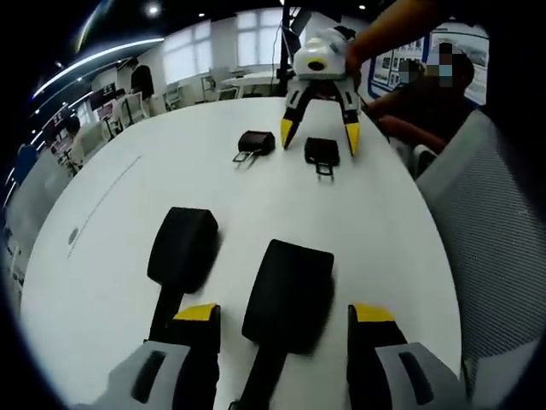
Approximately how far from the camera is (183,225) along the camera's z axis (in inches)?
5.28

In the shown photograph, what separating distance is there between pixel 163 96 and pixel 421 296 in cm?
415.1

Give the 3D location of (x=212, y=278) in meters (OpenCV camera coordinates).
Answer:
(-0.057, 0.050, 0.136)

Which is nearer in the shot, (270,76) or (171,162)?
(171,162)

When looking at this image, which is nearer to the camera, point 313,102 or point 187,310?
point 187,310

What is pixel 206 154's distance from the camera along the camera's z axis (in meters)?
0.270

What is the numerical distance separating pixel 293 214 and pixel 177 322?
139mm

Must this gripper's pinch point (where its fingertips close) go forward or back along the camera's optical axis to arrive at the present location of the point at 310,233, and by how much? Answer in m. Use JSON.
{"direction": "forward", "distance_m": 0.049}

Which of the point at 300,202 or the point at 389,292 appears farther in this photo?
the point at 300,202

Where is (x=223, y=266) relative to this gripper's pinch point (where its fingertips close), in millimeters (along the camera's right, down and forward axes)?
(-53, -18, 28)

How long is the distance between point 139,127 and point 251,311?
0.824m

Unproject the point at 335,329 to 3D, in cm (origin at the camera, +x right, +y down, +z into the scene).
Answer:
(4.0, 8.1, 10.9)

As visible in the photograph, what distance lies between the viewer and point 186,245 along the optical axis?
125mm

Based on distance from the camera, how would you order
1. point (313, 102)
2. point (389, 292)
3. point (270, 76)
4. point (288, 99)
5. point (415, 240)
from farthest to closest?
point (270, 76) > point (313, 102) > point (288, 99) > point (415, 240) > point (389, 292)

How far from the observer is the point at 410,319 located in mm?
104

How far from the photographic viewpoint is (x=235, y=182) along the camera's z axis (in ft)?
0.707

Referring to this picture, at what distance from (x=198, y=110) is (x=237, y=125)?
0.980 feet

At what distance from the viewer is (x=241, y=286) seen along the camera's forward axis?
0.434ft

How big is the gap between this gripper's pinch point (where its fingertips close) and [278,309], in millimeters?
21

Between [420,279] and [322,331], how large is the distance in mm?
105

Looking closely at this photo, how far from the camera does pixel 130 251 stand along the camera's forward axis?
0.149 meters

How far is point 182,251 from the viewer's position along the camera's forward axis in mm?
122

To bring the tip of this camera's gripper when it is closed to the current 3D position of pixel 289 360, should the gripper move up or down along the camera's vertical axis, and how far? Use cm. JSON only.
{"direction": "down", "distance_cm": 3.9}

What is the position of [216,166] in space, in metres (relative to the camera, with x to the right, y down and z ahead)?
(-0.093, -0.073, 0.241)

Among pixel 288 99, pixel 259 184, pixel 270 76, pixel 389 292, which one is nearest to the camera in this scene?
pixel 389 292

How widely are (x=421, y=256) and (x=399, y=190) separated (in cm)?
10.1

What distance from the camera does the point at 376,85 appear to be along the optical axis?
2.374 metres
